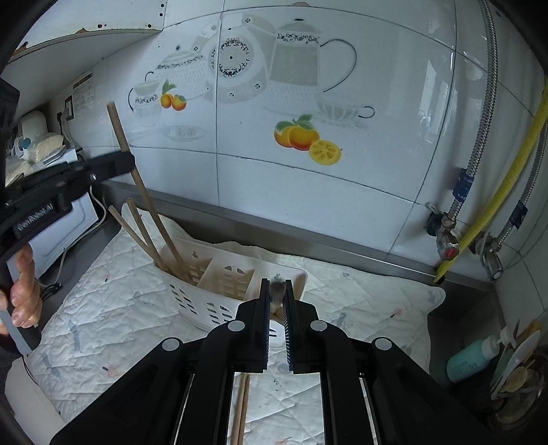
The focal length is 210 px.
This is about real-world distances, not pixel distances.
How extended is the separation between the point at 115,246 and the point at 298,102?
52.4 centimetres

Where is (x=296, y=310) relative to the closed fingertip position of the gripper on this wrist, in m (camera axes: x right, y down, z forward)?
(0.009, -0.003, -0.042)

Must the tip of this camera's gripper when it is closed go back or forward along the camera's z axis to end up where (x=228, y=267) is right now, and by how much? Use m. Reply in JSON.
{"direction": "forward", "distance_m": 0.159}

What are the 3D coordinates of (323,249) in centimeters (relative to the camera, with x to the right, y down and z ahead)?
(8.6, 2.8, 35.9)

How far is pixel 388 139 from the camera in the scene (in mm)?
234

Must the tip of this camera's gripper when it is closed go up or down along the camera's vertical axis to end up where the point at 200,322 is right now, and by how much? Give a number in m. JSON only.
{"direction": "down", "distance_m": 0.112}

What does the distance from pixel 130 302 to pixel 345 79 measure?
516 millimetres

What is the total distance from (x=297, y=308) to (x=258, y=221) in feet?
0.981

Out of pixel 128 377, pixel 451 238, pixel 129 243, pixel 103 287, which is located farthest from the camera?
pixel 129 243

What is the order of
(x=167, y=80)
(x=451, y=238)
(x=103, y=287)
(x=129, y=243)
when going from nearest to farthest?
(x=451, y=238) → (x=167, y=80) → (x=103, y=287) → (x=129, y=243)

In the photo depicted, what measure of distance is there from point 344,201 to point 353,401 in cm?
30.5

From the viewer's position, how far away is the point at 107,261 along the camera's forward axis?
39.4 centimetres

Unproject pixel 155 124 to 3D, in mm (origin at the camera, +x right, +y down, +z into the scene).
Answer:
(-232, -214, 327)

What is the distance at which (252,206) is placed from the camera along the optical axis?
38.0cm

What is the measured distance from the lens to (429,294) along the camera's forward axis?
0.311m

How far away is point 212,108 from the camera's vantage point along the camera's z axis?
283mm

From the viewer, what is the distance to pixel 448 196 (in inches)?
9.44

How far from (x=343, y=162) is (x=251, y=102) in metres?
0.160

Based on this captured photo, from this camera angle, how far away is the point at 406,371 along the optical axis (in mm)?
46

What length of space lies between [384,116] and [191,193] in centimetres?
37.4

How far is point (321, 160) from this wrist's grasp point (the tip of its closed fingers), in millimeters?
223

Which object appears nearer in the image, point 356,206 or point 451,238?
point 451,238

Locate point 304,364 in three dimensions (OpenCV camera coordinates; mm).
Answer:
(11, 45, 62)

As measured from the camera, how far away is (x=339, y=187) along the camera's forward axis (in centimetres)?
30.5

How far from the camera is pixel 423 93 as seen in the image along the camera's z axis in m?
0.174

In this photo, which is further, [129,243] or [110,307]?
[129,243]
